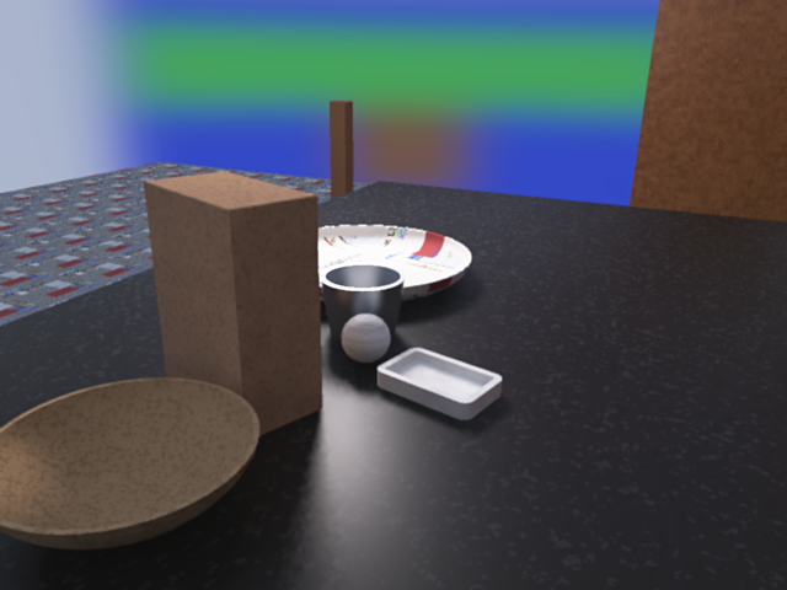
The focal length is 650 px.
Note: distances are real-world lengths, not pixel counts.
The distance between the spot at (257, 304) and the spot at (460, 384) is 173 millimeters.
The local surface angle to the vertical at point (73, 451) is 52°.
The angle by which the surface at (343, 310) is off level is 81°.
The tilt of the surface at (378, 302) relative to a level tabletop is 82°.
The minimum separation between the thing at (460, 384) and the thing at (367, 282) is 44 millimeters.
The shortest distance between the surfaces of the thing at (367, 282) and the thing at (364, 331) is 5 millimeters.
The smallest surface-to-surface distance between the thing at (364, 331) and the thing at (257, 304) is 55 millimeters.
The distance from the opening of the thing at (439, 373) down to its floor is 8 millimeters.
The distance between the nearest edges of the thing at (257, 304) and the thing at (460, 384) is 52 millimeters.
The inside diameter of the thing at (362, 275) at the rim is 67 millimeters.
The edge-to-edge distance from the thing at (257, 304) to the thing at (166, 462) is 6 millimeters.
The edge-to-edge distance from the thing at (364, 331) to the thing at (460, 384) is 13 millimeters.
